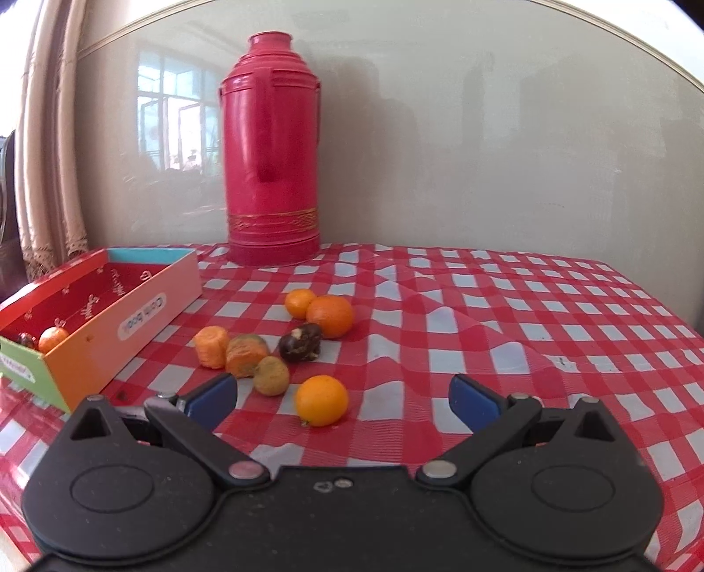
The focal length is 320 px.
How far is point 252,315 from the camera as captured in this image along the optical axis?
0.338 meters

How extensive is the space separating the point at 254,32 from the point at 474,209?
542mm

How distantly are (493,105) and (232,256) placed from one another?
0.521 metres

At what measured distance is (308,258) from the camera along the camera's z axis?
1.631 feet

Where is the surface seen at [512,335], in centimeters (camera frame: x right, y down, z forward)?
(16.7, 3.7, 29.5)

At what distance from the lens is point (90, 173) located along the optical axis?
59.1 cm

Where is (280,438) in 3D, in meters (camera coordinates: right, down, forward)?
(-0.040, 0.087, 0.187)

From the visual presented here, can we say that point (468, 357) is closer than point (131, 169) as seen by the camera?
Yes

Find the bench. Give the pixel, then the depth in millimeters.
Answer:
(507,317), 329 millimeters

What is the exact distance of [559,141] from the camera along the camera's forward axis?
1.541 ft

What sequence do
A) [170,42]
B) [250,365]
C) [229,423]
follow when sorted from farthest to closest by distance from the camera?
[170,42] → [250,365] → [229,423]

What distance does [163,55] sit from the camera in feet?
1.552

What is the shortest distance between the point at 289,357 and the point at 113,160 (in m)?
0.700

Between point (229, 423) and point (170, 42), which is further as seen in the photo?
point (170, 42)

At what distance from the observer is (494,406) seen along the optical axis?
93 millimetres

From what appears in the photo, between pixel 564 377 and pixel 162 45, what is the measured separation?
2.847 feet

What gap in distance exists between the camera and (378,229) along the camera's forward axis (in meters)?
0.589

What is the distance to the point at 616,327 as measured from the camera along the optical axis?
296 millimetres

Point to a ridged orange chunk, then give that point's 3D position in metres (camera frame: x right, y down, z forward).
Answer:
(212,346), at (-0.105, 0.039, 0.246)
